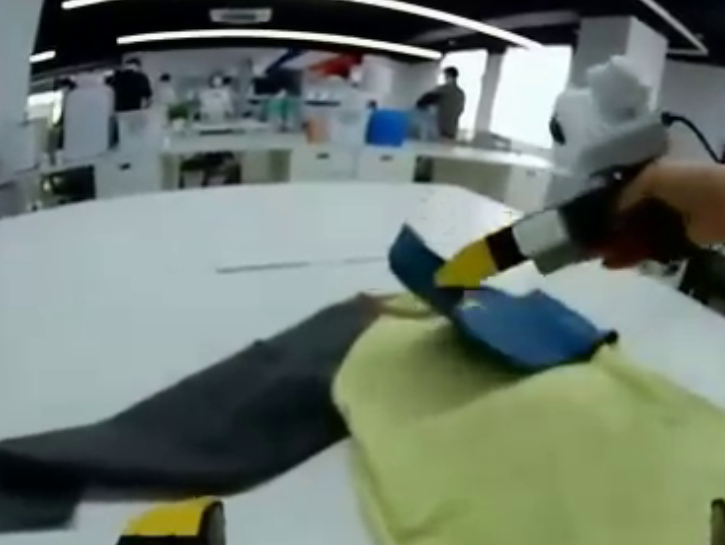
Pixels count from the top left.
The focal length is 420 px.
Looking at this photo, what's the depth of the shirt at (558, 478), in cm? 23.2 centimeters
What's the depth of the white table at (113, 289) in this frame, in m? 0.494 meters
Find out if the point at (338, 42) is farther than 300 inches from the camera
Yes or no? No
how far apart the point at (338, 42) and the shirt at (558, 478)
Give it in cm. 662.1 centimeters
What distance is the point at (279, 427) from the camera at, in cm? 27.6 centimeters
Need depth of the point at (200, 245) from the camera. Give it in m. 0.661 meters
